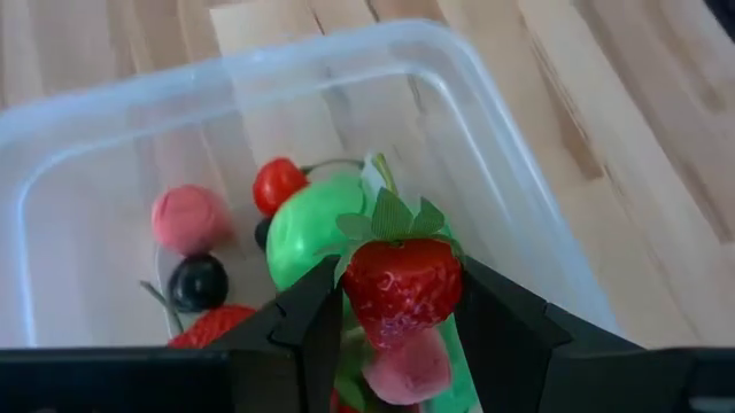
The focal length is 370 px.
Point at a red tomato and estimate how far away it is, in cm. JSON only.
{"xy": [281, 181], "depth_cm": 15.5}
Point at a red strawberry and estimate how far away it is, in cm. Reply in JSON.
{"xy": [218, 321], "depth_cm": 13.2}
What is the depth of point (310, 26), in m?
0.20
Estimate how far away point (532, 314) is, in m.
0.07
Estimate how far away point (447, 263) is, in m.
0.09
